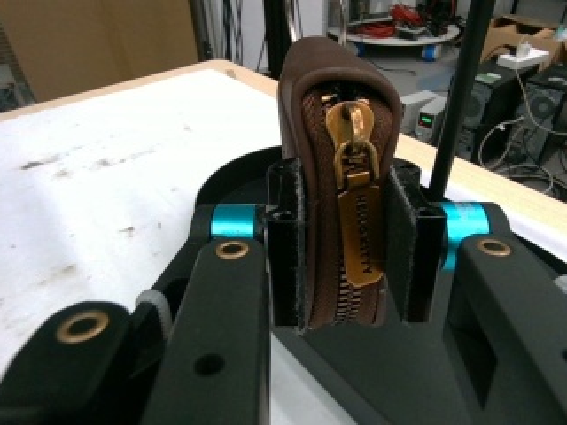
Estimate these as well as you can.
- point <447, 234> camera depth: 0.08 meters.
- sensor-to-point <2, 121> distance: 0.48 meters.
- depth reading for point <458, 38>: 2.67 meters.
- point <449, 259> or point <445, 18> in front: Point <449, 259>.
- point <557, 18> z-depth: 2.47 meters.
